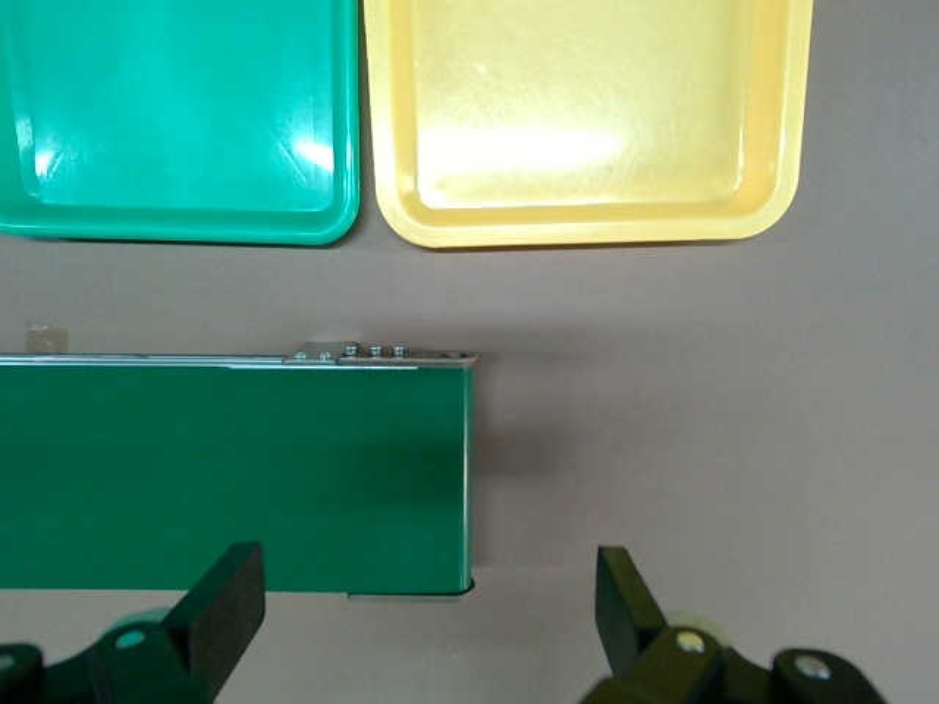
Lateral avoidance of the green tray at pixel x=178, y=226: which direction should the gripper move?
Right
Which horizontal direction in the frame leads the yellow tray at pixel x=587, y=226 to the green tray at pixel x=178, y=226?
Left
